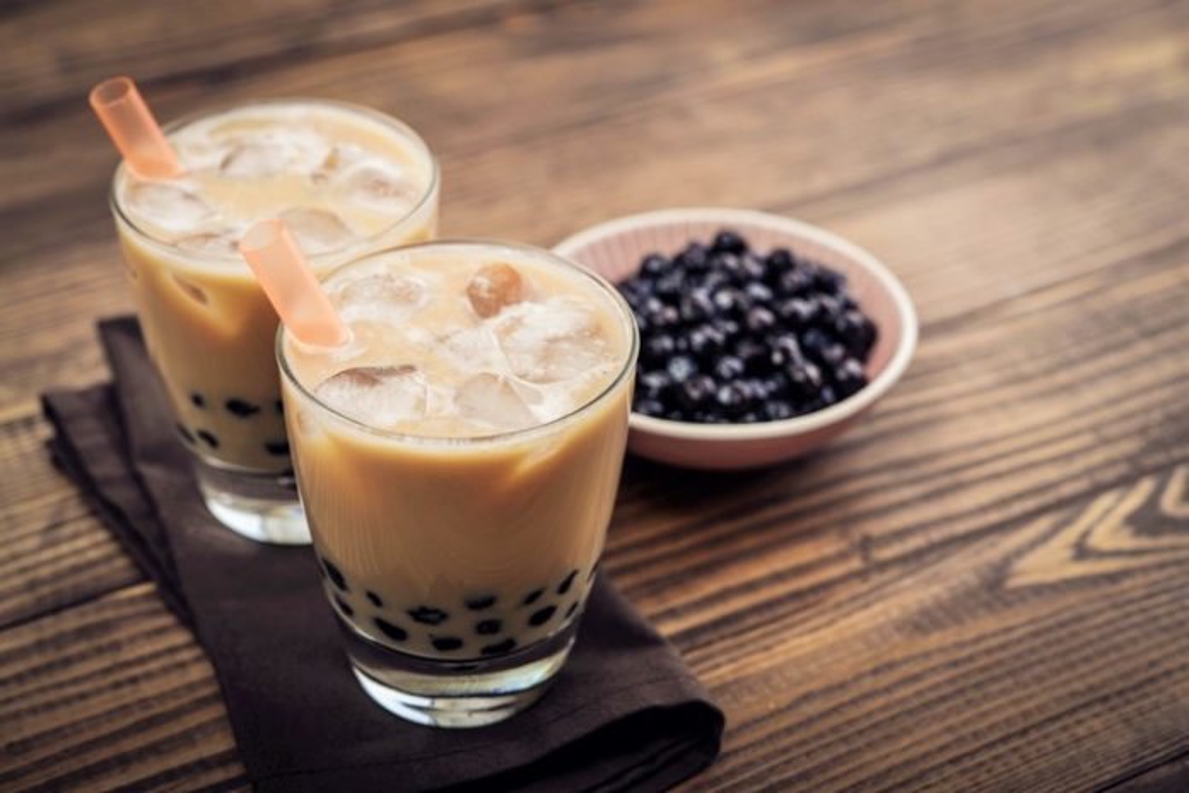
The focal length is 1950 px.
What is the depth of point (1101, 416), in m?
0.581
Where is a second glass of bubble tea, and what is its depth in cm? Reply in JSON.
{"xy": [216, 287], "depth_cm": 48.8}
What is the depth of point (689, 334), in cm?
57.4
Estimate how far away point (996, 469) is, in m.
0.565
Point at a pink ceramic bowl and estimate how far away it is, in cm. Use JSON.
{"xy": [762, 236], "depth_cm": 62.5}
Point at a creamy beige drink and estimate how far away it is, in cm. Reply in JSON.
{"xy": [460, 448], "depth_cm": 43.5}
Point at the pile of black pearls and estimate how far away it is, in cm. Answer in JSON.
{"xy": [745, 334], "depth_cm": 58.1}
